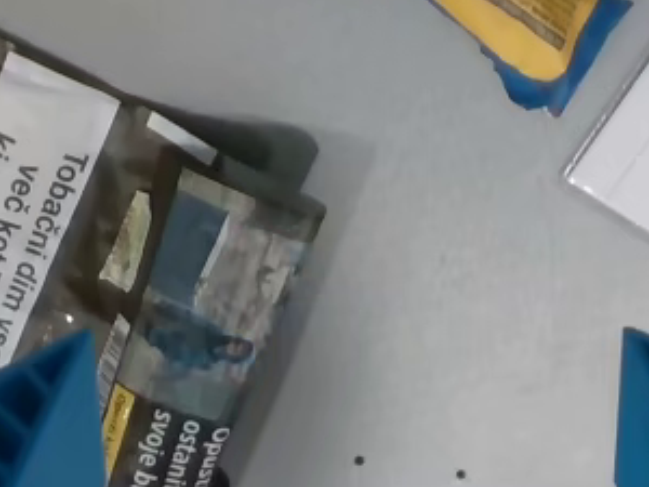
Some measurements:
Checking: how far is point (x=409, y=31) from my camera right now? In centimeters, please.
40.1
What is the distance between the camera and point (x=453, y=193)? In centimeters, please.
41.8
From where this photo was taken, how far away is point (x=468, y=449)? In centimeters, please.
45.1
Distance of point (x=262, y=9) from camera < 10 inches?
no
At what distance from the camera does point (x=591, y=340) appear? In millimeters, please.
435
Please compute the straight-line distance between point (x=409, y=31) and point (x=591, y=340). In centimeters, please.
12.0
